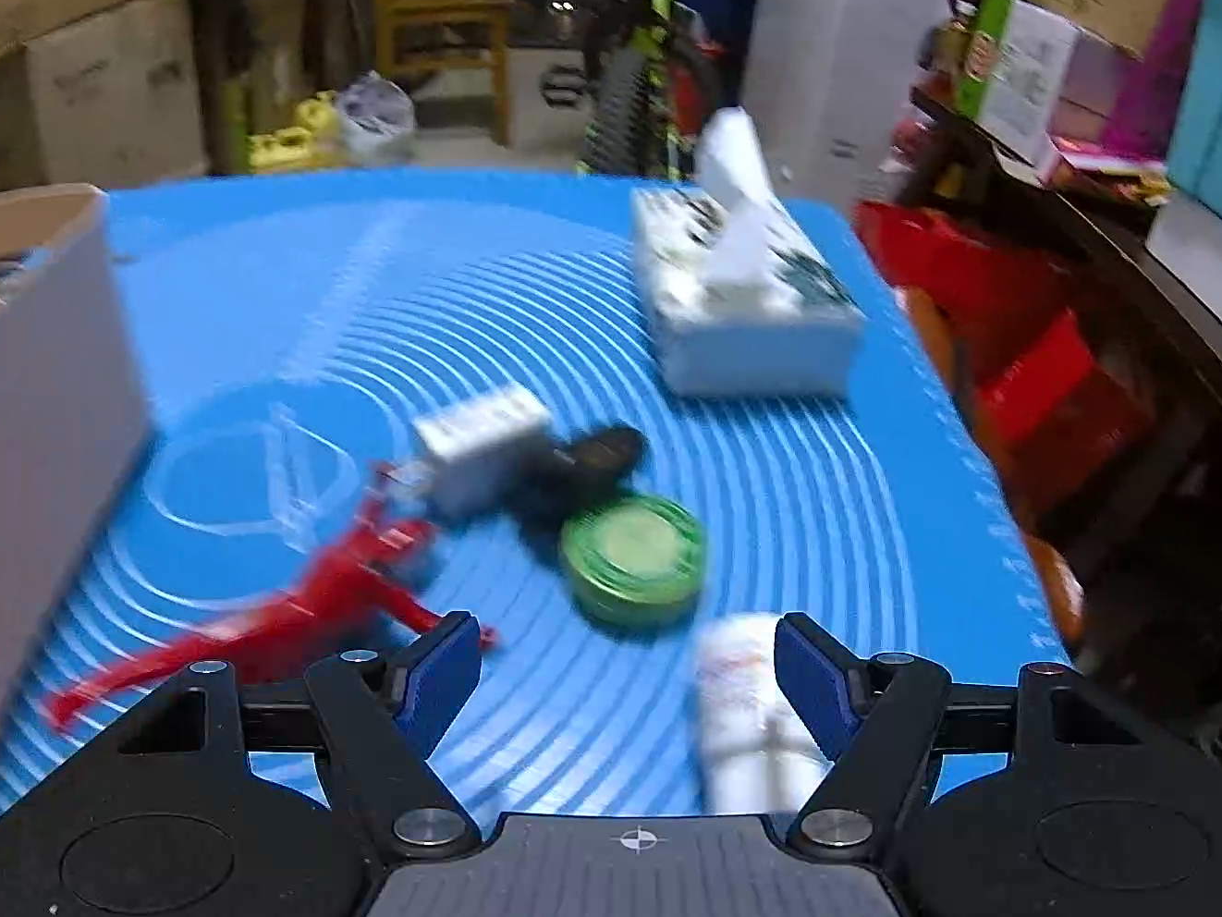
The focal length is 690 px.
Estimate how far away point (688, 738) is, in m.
0.205
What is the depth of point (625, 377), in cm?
33.1
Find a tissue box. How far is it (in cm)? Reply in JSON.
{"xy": [793, 337], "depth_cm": 30.2}
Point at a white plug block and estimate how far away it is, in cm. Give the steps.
Position in the image: (475, 446)
Endpoints: (424, 474), (550, 431)
Span in the image = sqrt((550 - 424)^2 + (474 - 431)^2) = 133 px
Actual span: about 4.9 cm
Distance from the camera = focal length * actual span / span in the image = 690 * 4.9 / 133 = 25.4 cm
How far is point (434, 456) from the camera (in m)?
0.236
